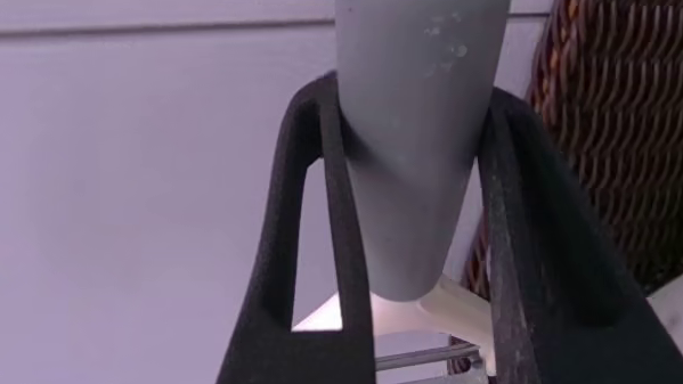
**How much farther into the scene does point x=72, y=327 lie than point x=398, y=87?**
~17.4 centimeters.

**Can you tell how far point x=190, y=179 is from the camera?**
~24.3 centimeters.

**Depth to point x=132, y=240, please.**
~25.0 centimeters.

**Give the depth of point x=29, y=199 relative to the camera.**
~22.8 centimeters.

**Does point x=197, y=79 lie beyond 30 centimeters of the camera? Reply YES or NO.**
NO.

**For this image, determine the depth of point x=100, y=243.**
~24.6 centimeters.

